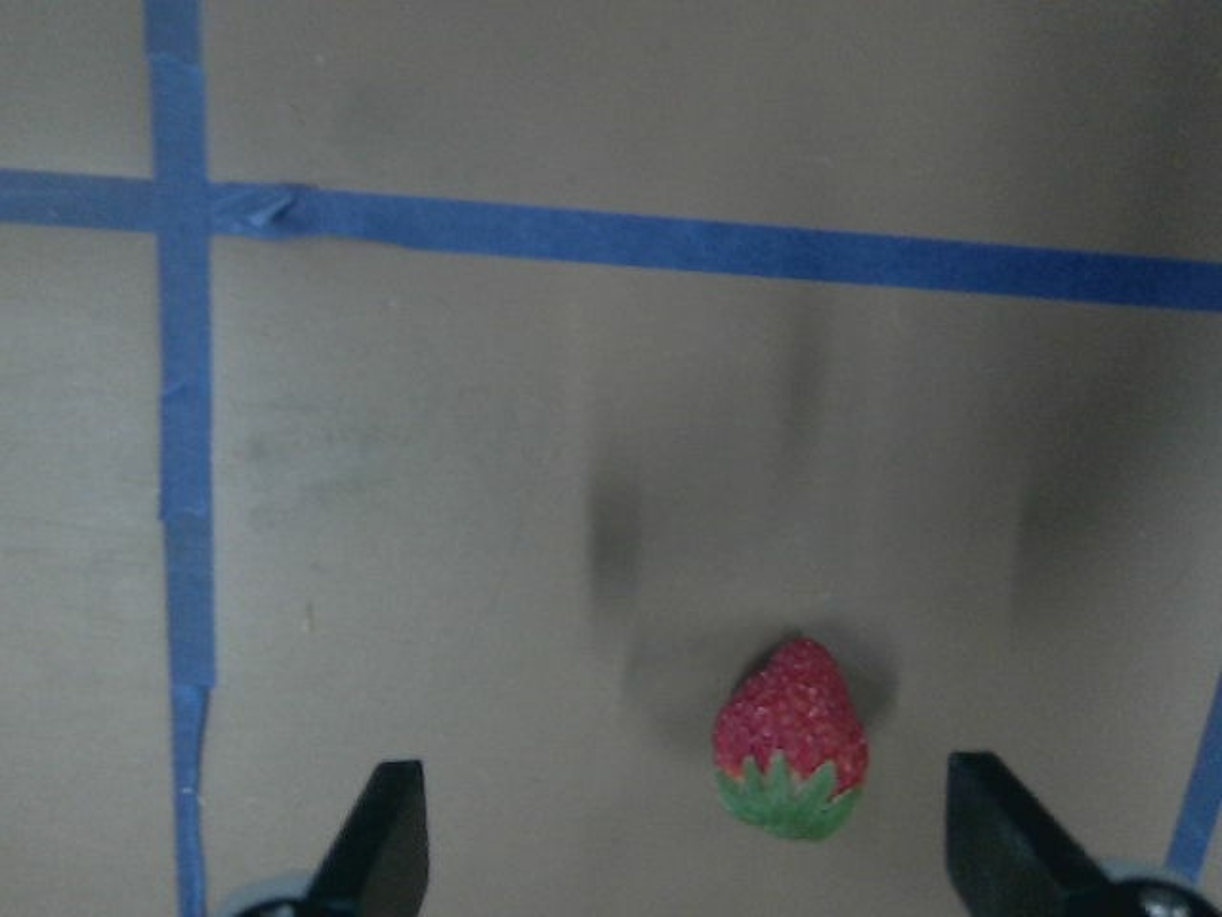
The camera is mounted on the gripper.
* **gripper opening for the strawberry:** 31 millimeters.
